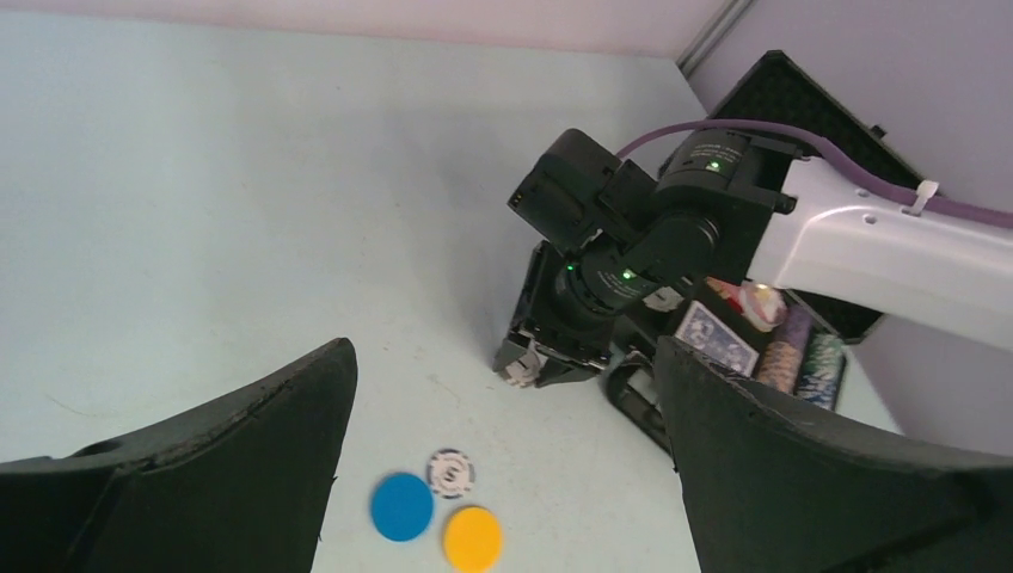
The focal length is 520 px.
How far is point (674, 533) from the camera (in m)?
0.492
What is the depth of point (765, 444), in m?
0.084
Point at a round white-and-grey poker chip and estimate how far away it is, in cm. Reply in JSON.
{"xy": [448, 468], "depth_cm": 43.4}
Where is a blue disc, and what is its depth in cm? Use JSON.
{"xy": [403, 496], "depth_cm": 40.9}
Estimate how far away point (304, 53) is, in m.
0.574
